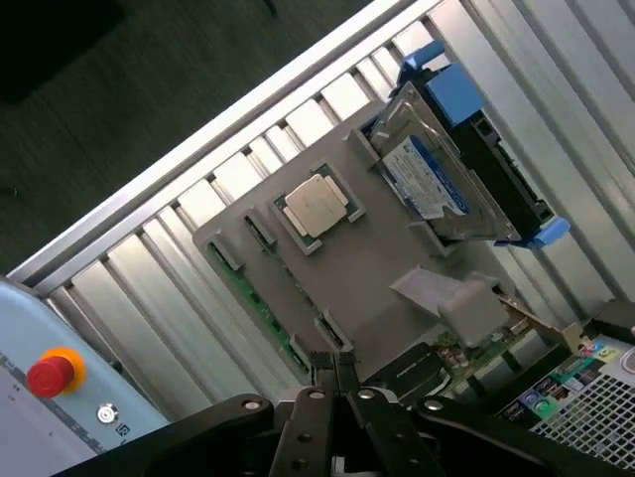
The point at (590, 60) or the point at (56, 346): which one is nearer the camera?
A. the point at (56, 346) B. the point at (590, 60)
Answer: A. the point at (56, 346)
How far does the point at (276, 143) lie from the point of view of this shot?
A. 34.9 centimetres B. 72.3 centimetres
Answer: A. 34.9 centimetres
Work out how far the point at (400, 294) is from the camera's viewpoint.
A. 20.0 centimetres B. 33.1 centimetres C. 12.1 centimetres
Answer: B. 33.1 centimetres
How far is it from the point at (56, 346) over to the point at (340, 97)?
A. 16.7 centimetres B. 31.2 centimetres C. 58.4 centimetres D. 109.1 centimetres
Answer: B. 31.2 centimetres
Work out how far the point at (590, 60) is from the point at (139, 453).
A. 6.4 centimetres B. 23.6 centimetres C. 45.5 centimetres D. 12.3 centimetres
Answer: C. 45.5 centimetres
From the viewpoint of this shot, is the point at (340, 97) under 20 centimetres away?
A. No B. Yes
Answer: A. No
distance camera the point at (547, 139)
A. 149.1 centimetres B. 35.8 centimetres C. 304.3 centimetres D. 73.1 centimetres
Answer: B. 35.8 centimetres
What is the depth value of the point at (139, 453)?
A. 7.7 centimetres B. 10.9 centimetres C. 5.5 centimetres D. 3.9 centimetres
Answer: A. 7.7 centimetres
